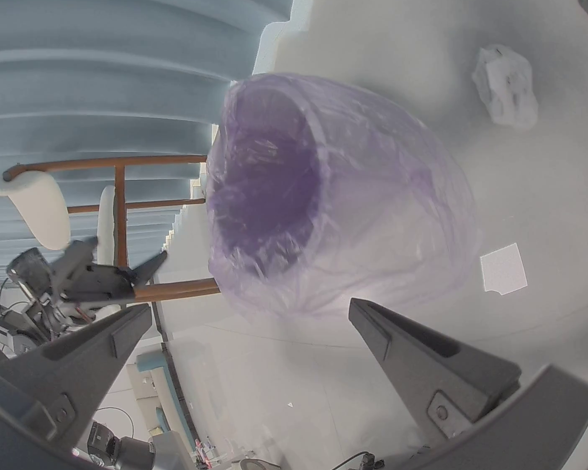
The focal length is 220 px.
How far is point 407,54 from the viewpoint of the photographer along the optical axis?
25.6 centimetres

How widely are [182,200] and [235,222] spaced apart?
736 mm

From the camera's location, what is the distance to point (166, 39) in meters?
0.317

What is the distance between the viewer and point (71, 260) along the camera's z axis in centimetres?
17.1

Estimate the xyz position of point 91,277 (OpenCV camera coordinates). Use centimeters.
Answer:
(-23.4, 6.1, 18.6)

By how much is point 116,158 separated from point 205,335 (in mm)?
1142

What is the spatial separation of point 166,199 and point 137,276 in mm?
833

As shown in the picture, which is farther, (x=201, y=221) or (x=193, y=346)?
(x=193, y=346)

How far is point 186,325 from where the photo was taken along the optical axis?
163.6cm

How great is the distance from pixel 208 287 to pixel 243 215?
31.6 cm

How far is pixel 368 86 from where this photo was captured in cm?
32.3

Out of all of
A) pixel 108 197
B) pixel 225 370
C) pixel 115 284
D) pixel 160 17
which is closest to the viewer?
pixel 115 284

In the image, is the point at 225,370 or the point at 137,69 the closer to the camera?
the point at 137,69

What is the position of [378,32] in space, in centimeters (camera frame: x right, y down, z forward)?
(16.9, -34.2, 27.3)

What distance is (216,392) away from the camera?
4.164 ft

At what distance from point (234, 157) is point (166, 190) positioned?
800mm

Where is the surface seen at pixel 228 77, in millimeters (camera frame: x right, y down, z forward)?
(-168, -434, 477)

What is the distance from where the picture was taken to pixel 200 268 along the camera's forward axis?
3.804 feet

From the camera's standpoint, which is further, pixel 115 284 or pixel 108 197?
pixel 108 197

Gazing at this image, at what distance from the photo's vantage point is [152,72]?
1.362 ft

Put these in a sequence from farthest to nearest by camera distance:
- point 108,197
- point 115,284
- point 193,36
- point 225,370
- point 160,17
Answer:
1. point 225,370
2. point 108,197
3. point 193,36
4. point 160,17
5. point 115,284

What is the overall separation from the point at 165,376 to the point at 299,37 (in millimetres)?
4354

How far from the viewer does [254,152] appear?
11.31 inches
